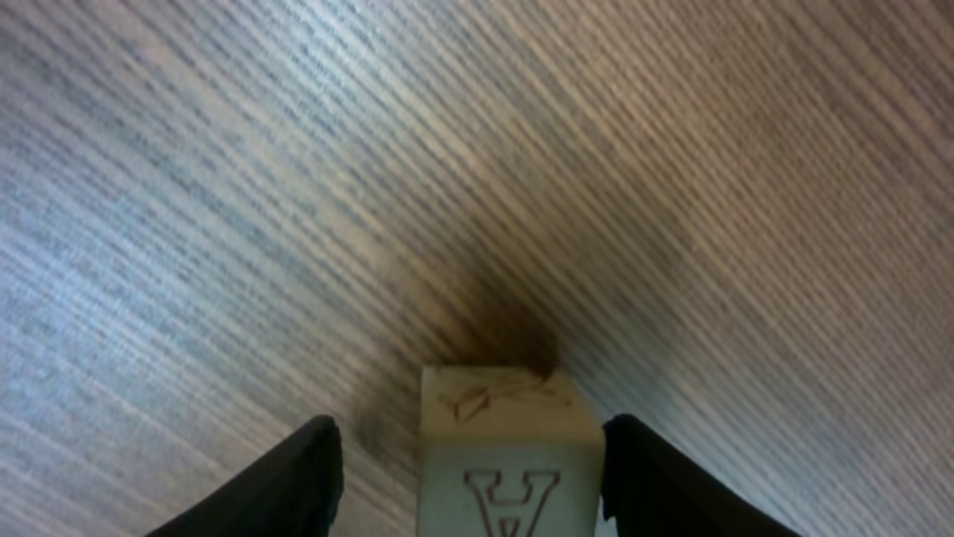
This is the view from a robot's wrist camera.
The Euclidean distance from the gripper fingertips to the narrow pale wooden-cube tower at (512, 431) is 18 mm.
